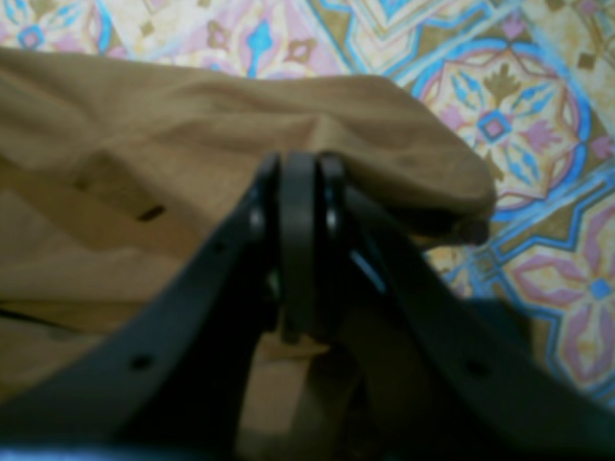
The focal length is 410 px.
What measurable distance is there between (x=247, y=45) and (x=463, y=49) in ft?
0.364

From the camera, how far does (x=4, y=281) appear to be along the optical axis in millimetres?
182

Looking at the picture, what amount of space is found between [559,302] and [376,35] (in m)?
0.159

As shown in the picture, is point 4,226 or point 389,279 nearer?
point 389,279

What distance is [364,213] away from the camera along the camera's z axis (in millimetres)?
94

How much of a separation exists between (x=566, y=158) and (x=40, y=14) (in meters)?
0.288

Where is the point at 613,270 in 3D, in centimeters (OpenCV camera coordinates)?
(14.4, 1.9, 19.4)

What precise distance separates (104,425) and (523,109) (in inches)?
8.57

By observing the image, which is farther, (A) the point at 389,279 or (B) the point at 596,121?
(B) the point at 596,121

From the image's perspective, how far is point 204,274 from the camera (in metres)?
0.076

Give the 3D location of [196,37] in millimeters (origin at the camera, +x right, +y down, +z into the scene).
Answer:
(-59, -104, 217)

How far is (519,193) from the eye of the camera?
20.0cm

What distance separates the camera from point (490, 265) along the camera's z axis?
20.0 centimetres

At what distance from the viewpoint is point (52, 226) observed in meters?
0.185

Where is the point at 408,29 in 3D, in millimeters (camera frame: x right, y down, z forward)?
(52, -103, 208)

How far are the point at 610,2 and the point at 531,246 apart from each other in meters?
0.128

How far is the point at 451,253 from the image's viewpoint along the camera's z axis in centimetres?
20.1

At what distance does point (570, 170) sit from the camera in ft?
0.650

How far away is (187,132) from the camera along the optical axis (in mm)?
159

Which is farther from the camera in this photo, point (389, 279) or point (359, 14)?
point (359, 14)

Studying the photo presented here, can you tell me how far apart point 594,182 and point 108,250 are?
229 millimetres
